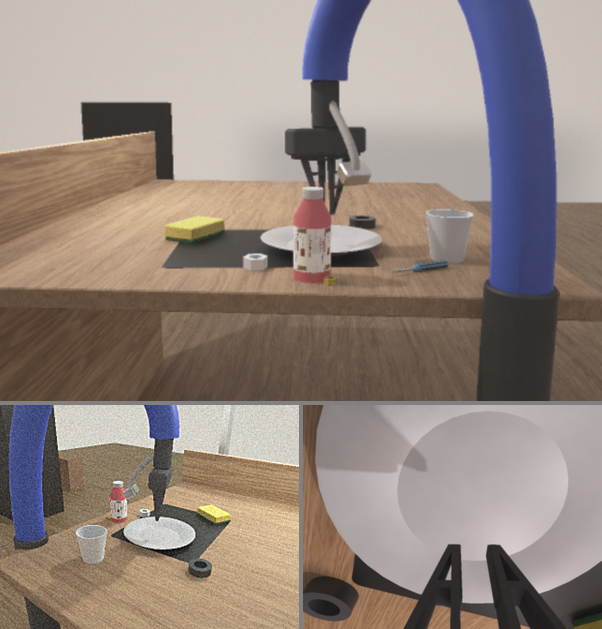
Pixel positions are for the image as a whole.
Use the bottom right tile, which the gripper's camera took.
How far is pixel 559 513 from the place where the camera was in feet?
0.474

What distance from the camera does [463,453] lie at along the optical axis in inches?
4.78

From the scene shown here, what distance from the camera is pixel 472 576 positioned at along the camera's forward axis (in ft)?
0.592

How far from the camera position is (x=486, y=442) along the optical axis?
0.117m

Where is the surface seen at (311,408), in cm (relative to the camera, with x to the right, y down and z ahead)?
(-8.2, -6.3, 11.4)

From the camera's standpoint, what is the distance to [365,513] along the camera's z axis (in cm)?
14.0

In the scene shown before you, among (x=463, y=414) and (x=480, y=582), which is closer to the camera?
(x=463, y=414)

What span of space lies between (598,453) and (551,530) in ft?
0.206

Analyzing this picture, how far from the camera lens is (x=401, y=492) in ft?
0.455

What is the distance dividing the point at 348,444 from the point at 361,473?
1.8 centimetres

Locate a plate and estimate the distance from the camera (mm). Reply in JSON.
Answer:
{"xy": [464, 488], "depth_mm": 135}

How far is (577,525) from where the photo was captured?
5.67 inches

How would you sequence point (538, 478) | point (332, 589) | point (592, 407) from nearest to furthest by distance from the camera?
point (592, 407)
point (538, 478)
point (332, 589)

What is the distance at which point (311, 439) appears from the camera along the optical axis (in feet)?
0.406

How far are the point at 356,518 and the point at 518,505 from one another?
0.117 meters

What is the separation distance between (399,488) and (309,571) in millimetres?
148

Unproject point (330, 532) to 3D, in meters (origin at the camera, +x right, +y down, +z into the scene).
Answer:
(-0.105, 0.013, 0.168)
